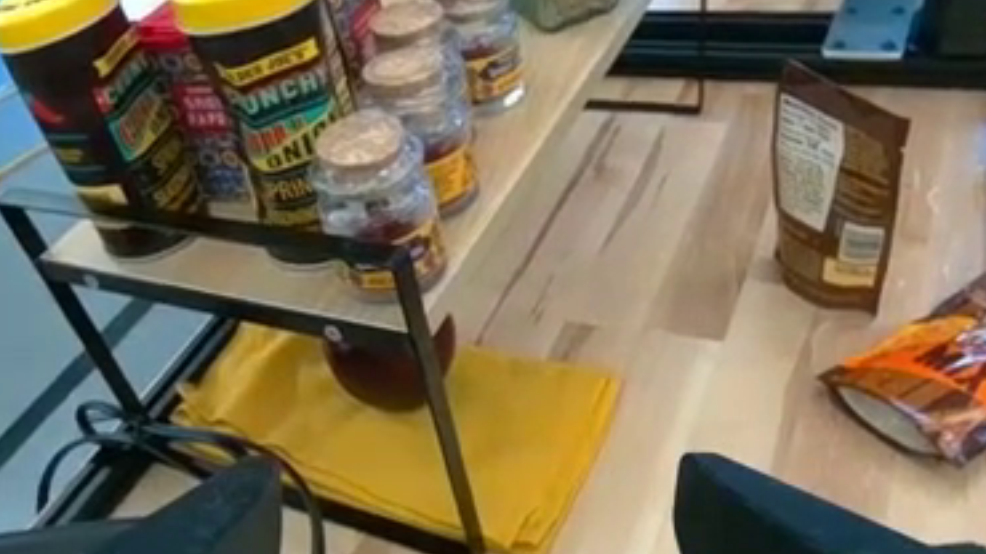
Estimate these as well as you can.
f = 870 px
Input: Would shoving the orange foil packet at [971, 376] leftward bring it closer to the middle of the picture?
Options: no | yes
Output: yes
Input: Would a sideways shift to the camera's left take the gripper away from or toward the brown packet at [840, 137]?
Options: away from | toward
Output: away from
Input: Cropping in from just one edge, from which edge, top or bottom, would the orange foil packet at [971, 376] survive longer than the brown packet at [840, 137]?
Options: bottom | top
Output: top
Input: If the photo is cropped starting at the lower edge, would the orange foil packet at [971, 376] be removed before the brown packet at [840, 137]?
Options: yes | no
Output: yes
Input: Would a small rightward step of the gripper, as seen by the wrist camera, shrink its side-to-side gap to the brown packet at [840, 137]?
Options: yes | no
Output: yes
